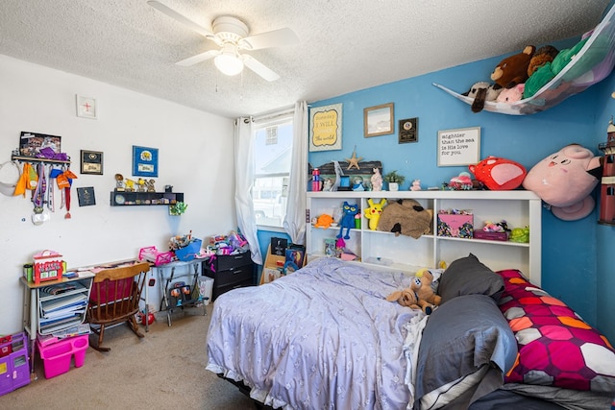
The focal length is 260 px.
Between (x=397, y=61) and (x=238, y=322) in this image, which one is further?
(x=397, y=61)

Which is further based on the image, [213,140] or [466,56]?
[213,140]

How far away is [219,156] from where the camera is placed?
388 cm

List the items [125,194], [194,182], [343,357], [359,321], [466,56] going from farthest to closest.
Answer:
[194,182] → [125,194] → [466,56] → [359,321] → [343,357]

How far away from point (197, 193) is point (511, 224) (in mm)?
3553

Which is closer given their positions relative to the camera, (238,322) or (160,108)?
(238,322)

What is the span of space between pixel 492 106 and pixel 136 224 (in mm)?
3743

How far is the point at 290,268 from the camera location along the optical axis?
323 cm

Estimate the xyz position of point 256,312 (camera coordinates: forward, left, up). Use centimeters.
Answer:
(161, 32, -66)

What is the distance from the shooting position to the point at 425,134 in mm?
2561

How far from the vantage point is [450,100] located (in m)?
2.43

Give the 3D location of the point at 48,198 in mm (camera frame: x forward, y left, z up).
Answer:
(2438, 2420, 63)

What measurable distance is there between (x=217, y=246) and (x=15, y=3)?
273 centimetres

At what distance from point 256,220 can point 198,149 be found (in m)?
1.30

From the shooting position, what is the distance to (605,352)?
2.97 ft

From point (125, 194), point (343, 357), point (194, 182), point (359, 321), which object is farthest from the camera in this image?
point (194, 182)

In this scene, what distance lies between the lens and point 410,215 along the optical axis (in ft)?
8.13

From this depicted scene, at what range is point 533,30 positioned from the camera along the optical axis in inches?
73.0

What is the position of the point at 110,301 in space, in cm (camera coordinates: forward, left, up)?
(255, 193, -95)

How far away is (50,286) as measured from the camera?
2314 mm

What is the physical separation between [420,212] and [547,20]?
5.21 ft

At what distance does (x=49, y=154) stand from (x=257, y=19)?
2290 mm

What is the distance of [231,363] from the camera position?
158 cm
